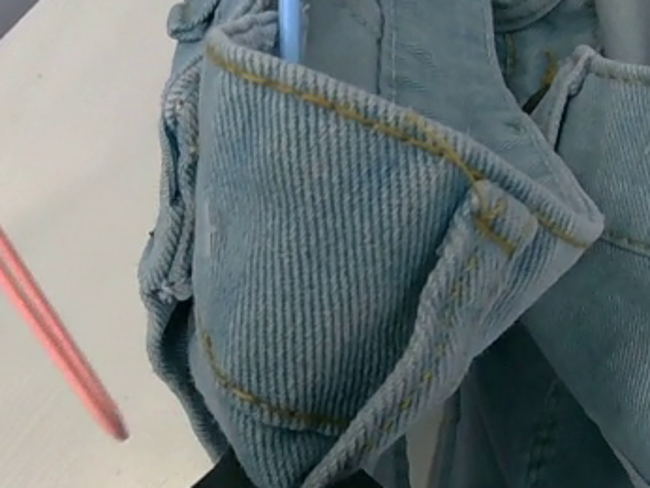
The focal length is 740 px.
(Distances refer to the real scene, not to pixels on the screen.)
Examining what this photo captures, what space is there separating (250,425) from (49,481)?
46.8cm

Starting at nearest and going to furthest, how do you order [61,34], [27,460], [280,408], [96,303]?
[280,408]
[27,460]
[96,303]
[61,34]

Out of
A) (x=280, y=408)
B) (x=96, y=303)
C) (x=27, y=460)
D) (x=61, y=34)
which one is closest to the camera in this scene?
(x=280, y=408)

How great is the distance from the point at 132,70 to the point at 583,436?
537mm

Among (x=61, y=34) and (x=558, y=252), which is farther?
(x=61, y=34)

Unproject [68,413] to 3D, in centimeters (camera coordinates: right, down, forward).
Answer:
(-19.0, 12.5, 52.6)

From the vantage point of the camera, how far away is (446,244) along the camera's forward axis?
108mm

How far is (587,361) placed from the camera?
7.33 inches

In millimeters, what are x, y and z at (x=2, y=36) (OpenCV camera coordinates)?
(-306, -196, 708)

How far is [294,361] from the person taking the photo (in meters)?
0.103

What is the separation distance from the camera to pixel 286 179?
0.348 ft

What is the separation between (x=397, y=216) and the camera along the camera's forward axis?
4.16 inches

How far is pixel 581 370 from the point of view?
188 mm

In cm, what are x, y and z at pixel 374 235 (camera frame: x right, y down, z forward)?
(0.7, -0.1, 10.5)

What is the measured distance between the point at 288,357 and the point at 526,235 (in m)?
0.040

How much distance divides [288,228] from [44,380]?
489mm

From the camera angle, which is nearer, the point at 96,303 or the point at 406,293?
the point at 406,293

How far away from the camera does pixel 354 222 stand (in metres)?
0.105

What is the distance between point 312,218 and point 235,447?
1.38 inches

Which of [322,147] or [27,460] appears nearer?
[322,147]

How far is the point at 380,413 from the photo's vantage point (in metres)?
0.100

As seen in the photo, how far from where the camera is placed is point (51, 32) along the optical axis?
26.15 inches
